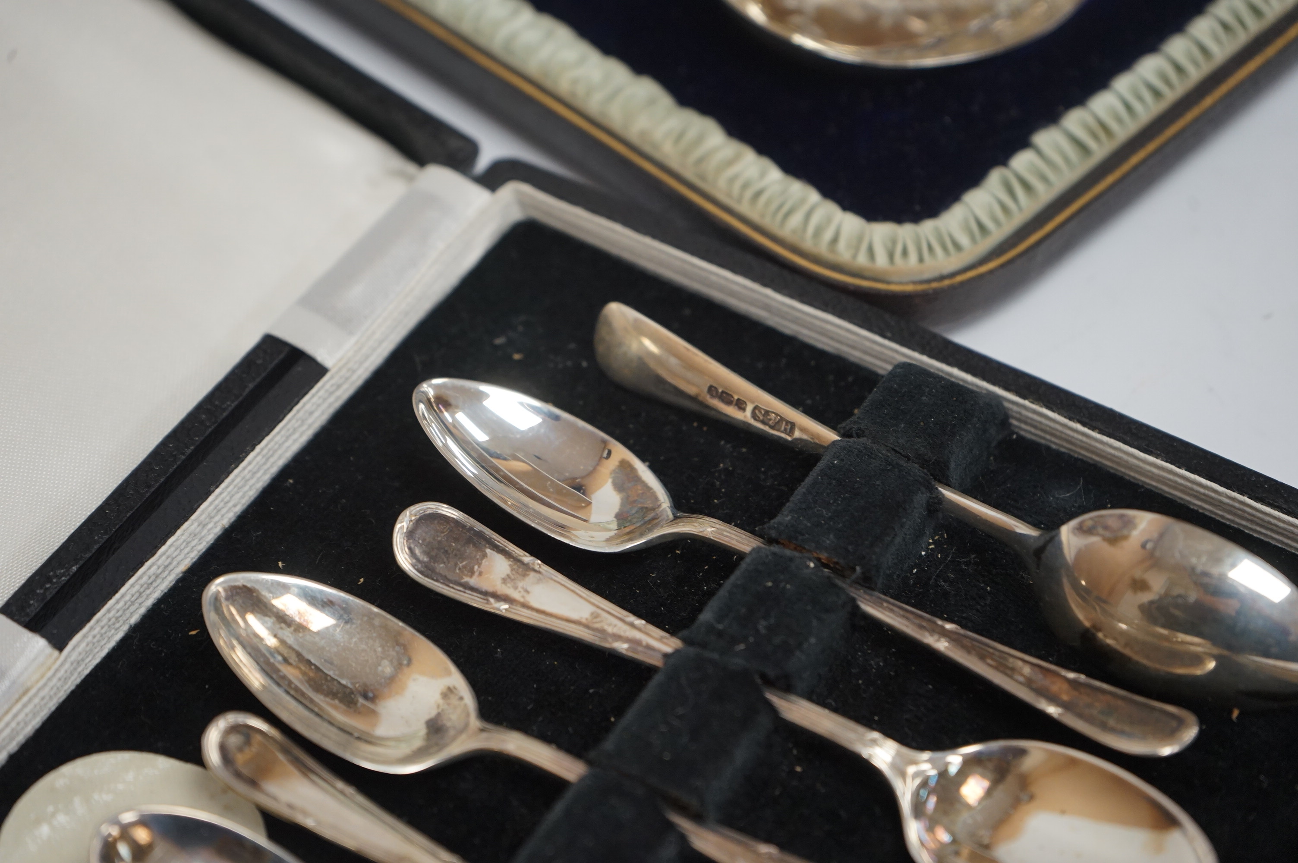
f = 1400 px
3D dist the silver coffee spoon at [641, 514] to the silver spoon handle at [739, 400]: 0.8 inches
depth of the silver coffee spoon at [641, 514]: 6.7 inches
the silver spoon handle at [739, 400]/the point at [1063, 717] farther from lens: The silver spoon handle at [739, 400]
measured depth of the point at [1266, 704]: 6.1 inches
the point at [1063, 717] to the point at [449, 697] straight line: 2.7 inches
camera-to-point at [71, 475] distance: 6.9 inches
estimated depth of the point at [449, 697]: 6.2 inches
